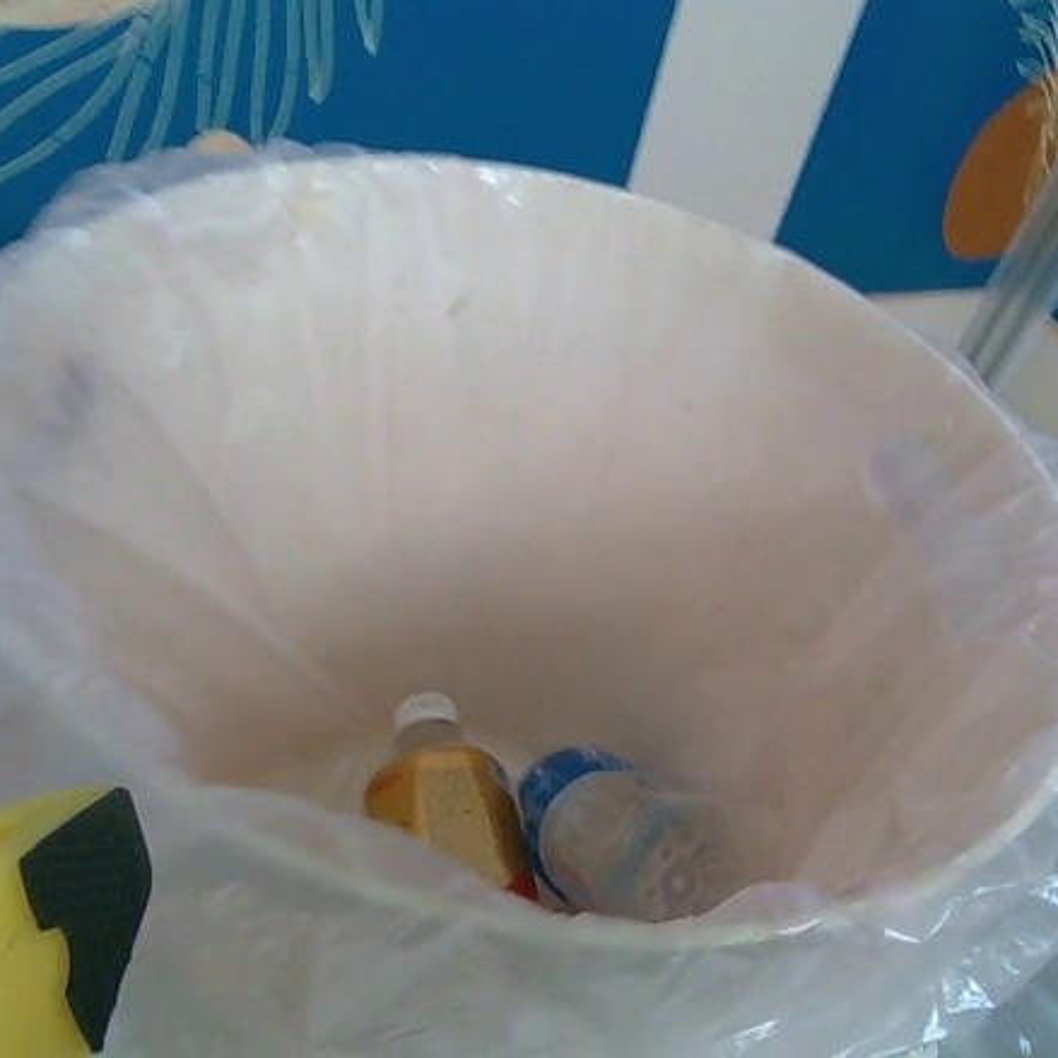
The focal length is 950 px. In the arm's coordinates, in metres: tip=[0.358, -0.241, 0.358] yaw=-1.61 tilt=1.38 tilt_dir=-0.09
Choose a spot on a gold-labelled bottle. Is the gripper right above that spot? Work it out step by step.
Gold-labelled bottle: pixel (442, 789)
Where the gripper would land: (513, 1051)
Offset right in the image ≈ -0.004 m
Offset up in the image ≈ 0.174 m
Image right, in the arm's axes = (cos(yaw), sin(yaw)) = (cos(-1.61), sin(-1.61)) = (-0.039, -0.999)
Image up, in the arm's axes = (-sin(yaw), cos(yaw)) = (0.999, -0.039)
Move = offset right · image right + offset up · image up = -0.004 · (-0.039, -0.999) + 0.174 · (0.999, -0.039) = (0.174, -0.003) m
Target = tip + move = (0.358, -0.241) + (0.174, -0.003) = (0.532, -0.244) m
Length of the move = √(0.174² + (-0.003)²) = 0.174 m
Lined up (within 0.02 m)? 0.174 ≥ 0.02, so no
